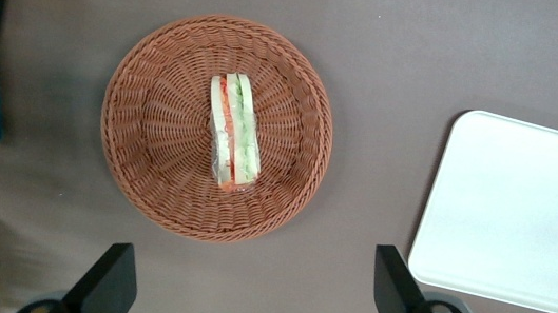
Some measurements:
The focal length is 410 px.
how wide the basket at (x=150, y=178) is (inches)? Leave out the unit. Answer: 11.6
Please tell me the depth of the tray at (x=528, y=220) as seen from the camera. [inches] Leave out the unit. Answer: 23.2
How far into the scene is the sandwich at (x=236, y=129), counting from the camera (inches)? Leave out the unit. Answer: 19.2
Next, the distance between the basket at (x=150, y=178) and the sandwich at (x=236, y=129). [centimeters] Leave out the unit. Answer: 16.5
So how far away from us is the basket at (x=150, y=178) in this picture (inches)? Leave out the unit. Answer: 22.1
